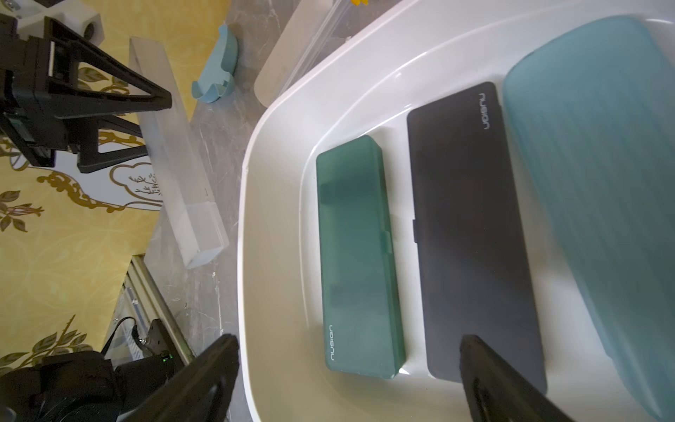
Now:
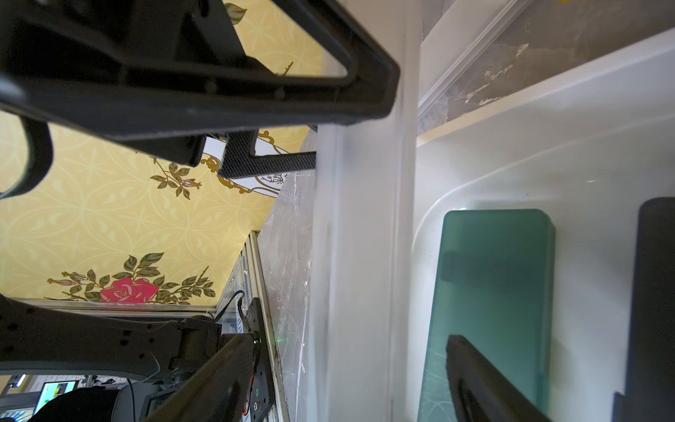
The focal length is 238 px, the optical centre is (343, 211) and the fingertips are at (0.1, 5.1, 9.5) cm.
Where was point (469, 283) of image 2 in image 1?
[338, 200]
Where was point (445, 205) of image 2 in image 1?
[318, 155]
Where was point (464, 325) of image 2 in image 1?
[339, 229]
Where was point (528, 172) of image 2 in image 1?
[360, 113]
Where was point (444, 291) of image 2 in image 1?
[325, 212]
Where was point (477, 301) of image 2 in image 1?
[344, 208]
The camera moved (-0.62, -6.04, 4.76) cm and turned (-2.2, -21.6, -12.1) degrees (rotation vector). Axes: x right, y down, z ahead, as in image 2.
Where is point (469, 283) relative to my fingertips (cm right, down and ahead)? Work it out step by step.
In image 1: (338, 200)
Lens distortion: small
With the camera's turn undone = (338, 200) rotated by (2.2, 21.6, 12.1) degrees = (435, 199)
Disparity in y = 199 - 283 = -84 px
Pixels from centre = 199 - 211 = -12 px
Depth = (focal length × move down - pixels from centre × move ahead) / disparity = (238 × (-6.04) - (-12) × 4.76) / (-84) = (-1437.52 - (-57.12)) / (-84) = -1380.4 / (-84) = 16.4 cm
Right of the camera ≈ 8.7 cm
Down from the camera ≈ 4.6 cm
From the fingertips = (right, down, depth) - fingertips = (8.7, 4.6, 16.4) - (0.1, 5.1, 9.5) = (8.6, -0.5, 6.9) cm
Between the fingers? no
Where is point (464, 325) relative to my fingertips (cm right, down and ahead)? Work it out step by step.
In image 1: (339, 229)
Lens distortion: small
With the camera's turn undone = (339, 229) rotated by (2.2, 21.6, 12.1) degrees = (429, 229)
Disparity in y = 229 - 325 = -96 px
Pixels from centre = 229 - 211 = 18 px
Depth = (focal length × move down - pixels from centre × move ahead) / disparity = (238 × (-6.04) - 18 × 4.76) / (-96) = (-1437.52 - 85.68) / (-96) = -1523.2 / (-96) = 15.9 cm
Right of the camera ≈ 8.1 cm
Down from the camera ≈ 7.1 cm
From the fingertips = (right, down, depth) - fingertips = (8.1, 7.1, 15.9) - (0.1, 5.1, 9.5) = (8.0, 2.0, 6.4) cm
Between the fingers? no
